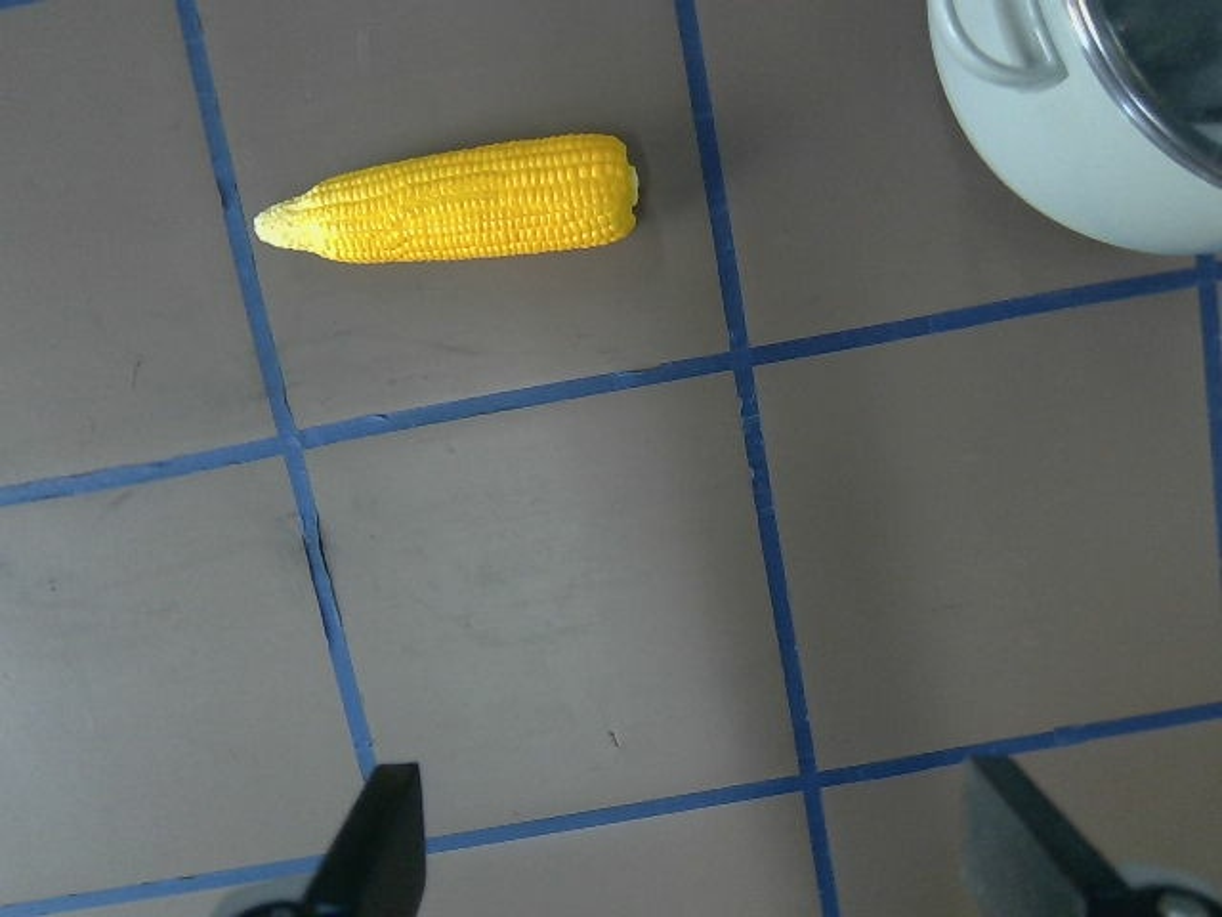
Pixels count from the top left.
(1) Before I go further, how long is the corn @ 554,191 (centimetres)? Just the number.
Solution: 18.5
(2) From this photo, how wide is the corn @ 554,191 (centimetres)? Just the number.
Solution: 4.8
